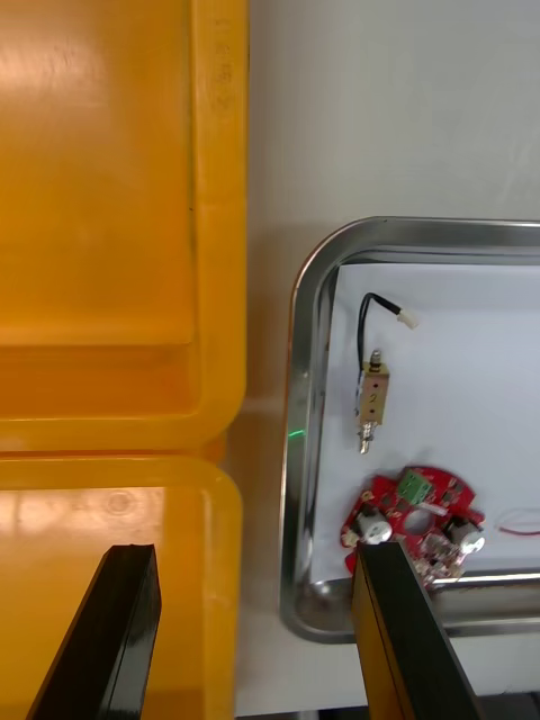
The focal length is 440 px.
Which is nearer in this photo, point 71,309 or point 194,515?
point 71,309

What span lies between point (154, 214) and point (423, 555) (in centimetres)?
25.8

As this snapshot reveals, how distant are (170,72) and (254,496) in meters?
0.22

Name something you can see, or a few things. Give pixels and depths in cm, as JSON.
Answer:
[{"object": "metal tray", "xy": [295, 450], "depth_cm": 22.1}, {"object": "circuit board", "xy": [411, 523], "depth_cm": 27.8}]

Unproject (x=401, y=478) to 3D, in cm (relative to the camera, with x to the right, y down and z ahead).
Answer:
(8.5, 7.8, 26.4)

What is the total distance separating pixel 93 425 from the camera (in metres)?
0.17

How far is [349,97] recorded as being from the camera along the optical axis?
0.20 metres

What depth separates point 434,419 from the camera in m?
0.26

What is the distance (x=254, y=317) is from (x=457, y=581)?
0.763ft

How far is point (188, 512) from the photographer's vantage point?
0.862ft

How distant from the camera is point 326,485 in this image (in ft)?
0.86

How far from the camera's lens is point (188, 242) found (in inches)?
8.29

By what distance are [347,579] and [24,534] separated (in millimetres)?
205

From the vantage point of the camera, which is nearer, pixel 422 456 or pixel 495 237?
pixel 495 237

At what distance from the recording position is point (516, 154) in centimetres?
21.1

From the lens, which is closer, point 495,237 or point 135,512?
point 495,237

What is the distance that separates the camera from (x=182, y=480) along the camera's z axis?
17.9 centimetres

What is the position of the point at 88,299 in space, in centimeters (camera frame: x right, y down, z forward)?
(-8.3, -2.4, 21.5)
